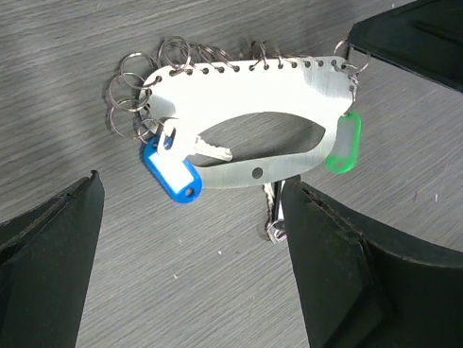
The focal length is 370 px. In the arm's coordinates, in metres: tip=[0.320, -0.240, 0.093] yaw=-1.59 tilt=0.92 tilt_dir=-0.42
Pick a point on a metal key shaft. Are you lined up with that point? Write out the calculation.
Metal key shaft: pixel (269, 198)
Spot straight below the gripper: (135, 167)
Error right in the picture ≈ 0.099 m
Error up in the picture ≈ -0.027 m
Picture right, in the arm's axes = (cos(yaw), sin(yaw)) = (cos(-1.59), sin(-1.59)) = (-0.019, -1.000)
Picture up, in the arm's axes = (-sin(yaw), cos(yaw)) = (1.000, -0.019)
Move = error right × picture right + error up × picture up = 0.099 × (-0.019, -1.000) + (-0.027) × (1.000, -0.019) = (-0.029, -0.098) m
New position = tip + move = (0.320, -0.240) + (-0.029, -0.098) = (0.291, -0.338) m
Distance to move = √((-0.029)² + (-0.098)²) = 0.102 m
Lined up (within 0.02 m)? 0.102 ≥ 0.02, so no
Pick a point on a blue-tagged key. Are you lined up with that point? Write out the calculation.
Blue-tagged key: pixel (171, 175)
Spot straight below the gripper: (135, 167)
Error right in the picture ≈ 0.020 m
Error up in the picture ≈ -0.005 m
Picture right, in the arm's axes = (cos(yaw), sin(yaw)) = (cos(-1.59), sin(-1.59)) = (-0.019, -1.000)
Picture up, in the arm's axes = (-sin(yaw), cos(yaw)) = (1.000, -0.019)
Move = error right × picture right + error up × picture up = 0.020 × (-0.019, -1.000) + (-0.005) × (1.000, -0.019) = (-0.005, -0.020) m
New position = tip + move = (0.320, -0.240) + (-0.005, -0.020) = (0.315, -0.260) m
Distance to move = √((-0.005)² + (-0.020)²) = 0.021 m
Lined up (within 0.02 m)? 0.021 ≥ 0.02, so no
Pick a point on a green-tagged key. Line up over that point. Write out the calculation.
Green-tagged key: pixel (343, 143)
Spot straight below the gripper: (135, 167)
Error right in the picture ≈ 0.154 m
Error up in the picture ≈ 0.011 m
Picture right, in the arm's axes = (cos(yaw), sin(yaw)) = (cos(-1.59), sin(-1.59)) = (-0.019, -1.000)
Picture up, in the arm's axes = (-sin(yaw), cos(yaw)) = (1.000, -0.019)
Move = error right × picture right + error up × picture up = 0.154 × (-0.019, -1.000) + 0.011 × (1.000, -0.019) = (0.008, -0.154) m
New position = tip + move = (0.320, -0.240) + (0.008, -0.154) = (0.328, -0.394) m
Distance to move = √(0.008² + (-0.154)²) = 0.154 m
Lined up before the move (within 0.02 m)? 0.154 ≥ 0.02, so no
